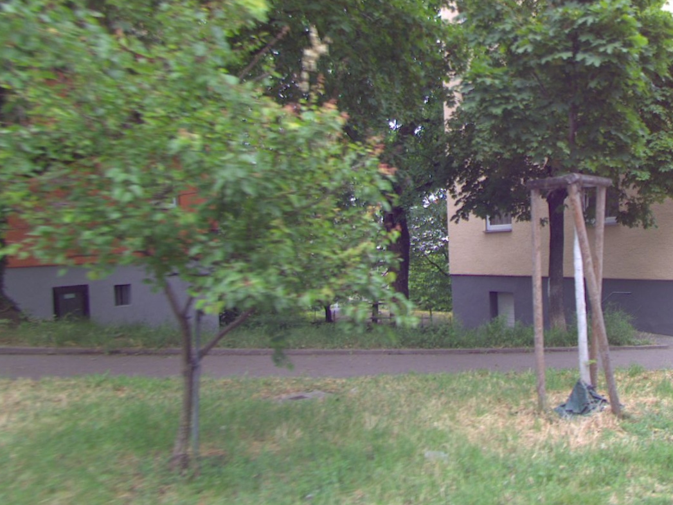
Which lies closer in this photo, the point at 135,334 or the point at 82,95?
the point at 82,95

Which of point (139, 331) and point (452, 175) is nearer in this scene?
point (139, 331)

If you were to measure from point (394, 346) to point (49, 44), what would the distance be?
7657 millimetres

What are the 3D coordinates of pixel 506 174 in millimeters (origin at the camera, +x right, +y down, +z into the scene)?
(2818, -1248, 10298)

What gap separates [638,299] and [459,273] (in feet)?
20.4

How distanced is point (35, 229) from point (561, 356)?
26.7 ft

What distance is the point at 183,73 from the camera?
3.19 meters

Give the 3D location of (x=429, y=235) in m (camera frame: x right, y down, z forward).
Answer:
(5.72, -1.02, 38.57)

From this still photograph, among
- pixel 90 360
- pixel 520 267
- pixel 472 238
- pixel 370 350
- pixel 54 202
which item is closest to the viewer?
pixel 54 202

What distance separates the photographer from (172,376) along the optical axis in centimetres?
778

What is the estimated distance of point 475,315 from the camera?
694 inches

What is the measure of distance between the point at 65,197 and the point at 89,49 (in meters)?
0.83

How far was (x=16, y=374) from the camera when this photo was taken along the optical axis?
848 cm

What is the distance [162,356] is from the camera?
31.2 feet

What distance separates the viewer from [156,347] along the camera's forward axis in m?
9.72

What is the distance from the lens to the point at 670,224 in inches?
469

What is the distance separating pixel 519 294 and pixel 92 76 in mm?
14164

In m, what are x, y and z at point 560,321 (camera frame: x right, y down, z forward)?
(5.42, 1.60, 14.79)

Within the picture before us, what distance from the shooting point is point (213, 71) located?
316cm

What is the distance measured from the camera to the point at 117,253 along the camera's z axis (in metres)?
3.63

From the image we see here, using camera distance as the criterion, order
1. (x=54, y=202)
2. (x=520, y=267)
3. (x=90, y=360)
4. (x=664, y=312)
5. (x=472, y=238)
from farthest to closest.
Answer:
(x=472, y=238), (x=520, y=267), (x=664, y=312), (x=90, y=360), (x=54, y=202)

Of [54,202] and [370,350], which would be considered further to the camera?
[370,350]

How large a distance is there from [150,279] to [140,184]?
0.51m
